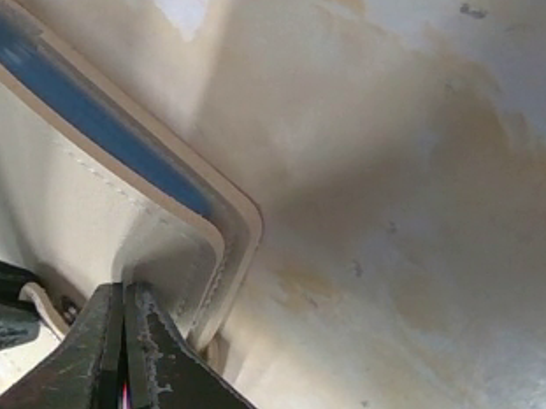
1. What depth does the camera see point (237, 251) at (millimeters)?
133 mm
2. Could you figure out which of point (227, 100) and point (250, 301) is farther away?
Point (250, 301)
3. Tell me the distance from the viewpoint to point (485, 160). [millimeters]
97 mm
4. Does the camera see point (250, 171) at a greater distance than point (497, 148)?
Yes
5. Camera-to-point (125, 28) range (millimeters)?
129 mm
